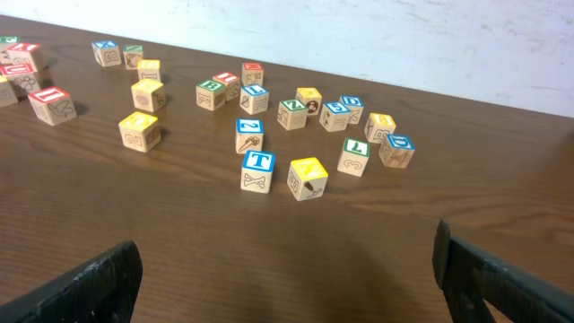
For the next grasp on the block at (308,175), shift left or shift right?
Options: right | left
right
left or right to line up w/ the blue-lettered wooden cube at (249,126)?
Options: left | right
left
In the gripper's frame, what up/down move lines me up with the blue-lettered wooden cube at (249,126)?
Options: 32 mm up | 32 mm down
32 mm down
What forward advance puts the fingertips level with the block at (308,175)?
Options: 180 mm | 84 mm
180 mm
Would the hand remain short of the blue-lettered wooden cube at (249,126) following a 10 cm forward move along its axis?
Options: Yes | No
Yes
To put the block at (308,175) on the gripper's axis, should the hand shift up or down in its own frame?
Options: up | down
down
